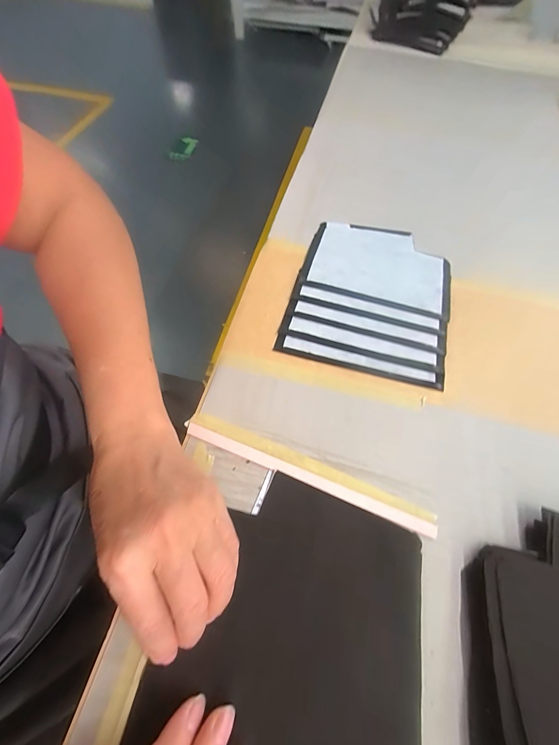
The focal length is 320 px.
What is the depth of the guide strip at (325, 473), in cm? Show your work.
Endpoints: (190, 422), (437, 527)
Actual size: about 22.3 cm
Apparent size = sqrt((437 - 190)^2 + (527 - 422)^2) = 268 px
Depth = focal length * actual size / apparent size = 320 * 22.3 / 268 = 26.6 cm
